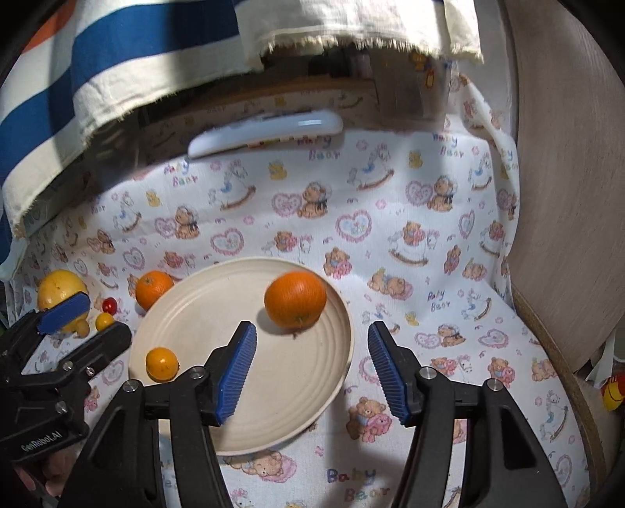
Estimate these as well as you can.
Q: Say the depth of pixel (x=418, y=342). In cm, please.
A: around 20.4 centimeters
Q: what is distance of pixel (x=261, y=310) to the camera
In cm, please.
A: around 21.7 centimeters
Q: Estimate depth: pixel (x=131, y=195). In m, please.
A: around 0.192 meters
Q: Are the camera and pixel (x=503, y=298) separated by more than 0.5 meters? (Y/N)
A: N
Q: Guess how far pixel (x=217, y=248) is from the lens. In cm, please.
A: around 24.1 centimeters
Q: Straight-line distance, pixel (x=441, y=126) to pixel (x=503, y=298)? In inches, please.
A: around 8.3 inches
